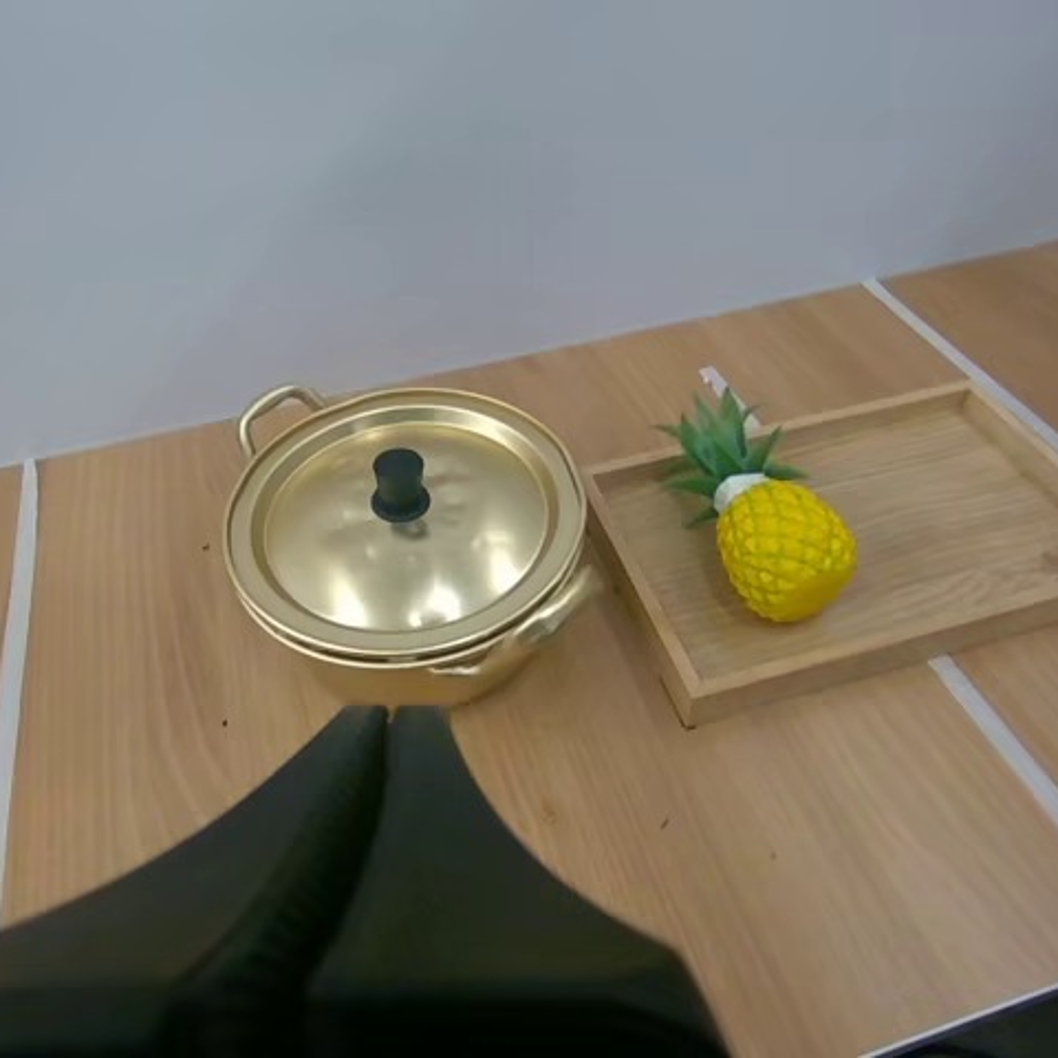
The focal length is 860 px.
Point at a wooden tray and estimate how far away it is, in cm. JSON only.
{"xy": [964, 519], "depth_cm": 46.7}
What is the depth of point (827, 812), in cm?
36.6
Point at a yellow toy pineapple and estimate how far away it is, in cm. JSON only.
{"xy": [776, 538], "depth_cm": 39.4}
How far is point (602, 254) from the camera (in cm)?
57.1
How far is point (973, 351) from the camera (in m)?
0.585
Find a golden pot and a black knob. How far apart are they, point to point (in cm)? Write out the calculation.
Golden pot: pixel (406, 552), depth ≈ 38.2 cm
Black knob: pixel (402, 483), depth ≈ 37.9 cm
Offset across the image ≈ 3.0 cm
Depth offset = 38.2 - 37.9 = 0.3 cm
Total distance = sqrt(offset across the image^2 + depth offset^2) = sqrt(3.0^2 + 0.3^2) = 3.0 cm
